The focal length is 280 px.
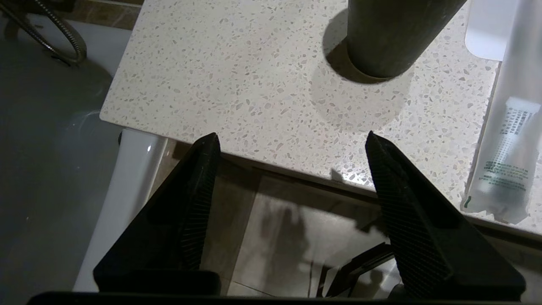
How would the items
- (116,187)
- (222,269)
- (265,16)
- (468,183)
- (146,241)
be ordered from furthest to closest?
(222,269) → (116,187) → (265,16) → (468,183) → (146,241)

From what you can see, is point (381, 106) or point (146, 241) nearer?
point (146, 241)

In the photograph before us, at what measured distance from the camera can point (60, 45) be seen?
0.642 m

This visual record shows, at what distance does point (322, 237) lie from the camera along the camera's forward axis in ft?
4.216

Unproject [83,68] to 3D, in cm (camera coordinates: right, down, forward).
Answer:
(-43.6, -20.4, 62.9)

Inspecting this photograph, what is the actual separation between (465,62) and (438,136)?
0.070m

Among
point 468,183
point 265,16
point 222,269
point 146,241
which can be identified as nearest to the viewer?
point 146,241

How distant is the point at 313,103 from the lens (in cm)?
24.7

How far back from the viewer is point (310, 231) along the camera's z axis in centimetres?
129.9

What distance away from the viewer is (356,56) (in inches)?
9.00

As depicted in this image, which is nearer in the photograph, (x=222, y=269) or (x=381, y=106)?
(x=381, y=106)

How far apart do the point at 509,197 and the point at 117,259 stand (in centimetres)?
23.9

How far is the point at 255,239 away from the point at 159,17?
1196mm

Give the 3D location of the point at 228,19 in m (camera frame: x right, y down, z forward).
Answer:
(-0.044, -0.140, 0.278)

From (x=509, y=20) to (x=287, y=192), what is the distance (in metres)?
1.162

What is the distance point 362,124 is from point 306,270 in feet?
3.885

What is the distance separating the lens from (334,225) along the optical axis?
4.207ft

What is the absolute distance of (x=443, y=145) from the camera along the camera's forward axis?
0.221 m

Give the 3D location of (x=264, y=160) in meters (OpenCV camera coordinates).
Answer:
(-0.007, 0.003, 0.245)

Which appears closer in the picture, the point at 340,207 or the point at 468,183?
the point at 468,183

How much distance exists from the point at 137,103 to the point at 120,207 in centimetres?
32.4

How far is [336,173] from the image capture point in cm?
23.2

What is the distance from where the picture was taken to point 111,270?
0.073 m
